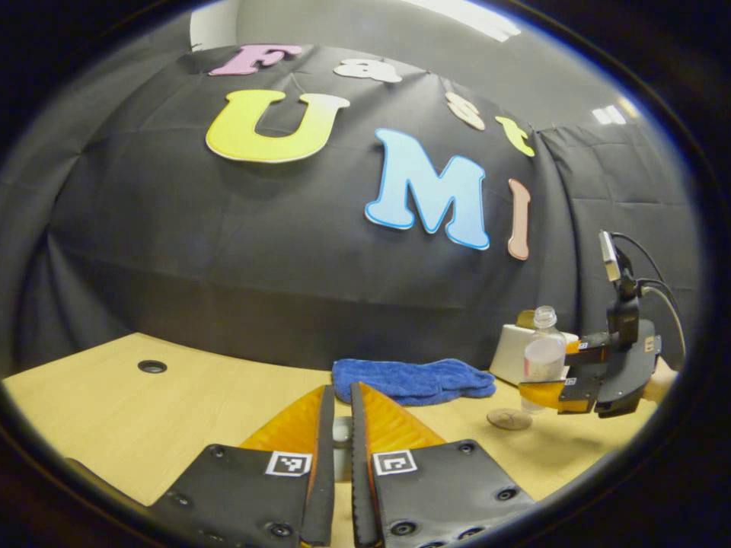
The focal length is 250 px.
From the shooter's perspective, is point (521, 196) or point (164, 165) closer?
point (164, 165)

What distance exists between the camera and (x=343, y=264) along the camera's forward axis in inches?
19.99

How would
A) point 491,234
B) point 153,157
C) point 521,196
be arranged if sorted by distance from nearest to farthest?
point 153,157
point 491,234
point 521,196

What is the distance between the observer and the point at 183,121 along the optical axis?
0.379 m

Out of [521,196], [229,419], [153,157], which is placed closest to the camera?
[229,419]

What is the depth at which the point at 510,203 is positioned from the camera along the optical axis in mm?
665

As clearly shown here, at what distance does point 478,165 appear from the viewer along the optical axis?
641 millimetres

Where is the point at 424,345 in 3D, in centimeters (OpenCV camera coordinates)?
(14.9, 19.9, 56.4)

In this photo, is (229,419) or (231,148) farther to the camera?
(231,148)

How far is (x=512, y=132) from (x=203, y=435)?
134.6 cm

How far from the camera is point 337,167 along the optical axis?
0.518 meters

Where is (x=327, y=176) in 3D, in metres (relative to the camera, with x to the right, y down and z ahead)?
(-0.082, -0.254, 0.508)

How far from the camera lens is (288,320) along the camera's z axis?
0.476 metres

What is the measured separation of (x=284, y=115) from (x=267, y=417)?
0.735 meters

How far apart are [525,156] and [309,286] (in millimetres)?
999

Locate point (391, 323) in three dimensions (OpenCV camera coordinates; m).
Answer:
(0.059, 0.125, 0.537)

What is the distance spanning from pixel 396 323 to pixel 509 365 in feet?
1.162

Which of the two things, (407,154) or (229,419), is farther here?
(407,154)

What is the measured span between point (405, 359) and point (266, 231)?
45.8 cm

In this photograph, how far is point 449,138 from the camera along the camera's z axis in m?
0.625

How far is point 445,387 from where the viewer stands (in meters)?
0.430

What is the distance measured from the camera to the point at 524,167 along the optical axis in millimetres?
708

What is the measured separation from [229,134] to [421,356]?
0.777 m
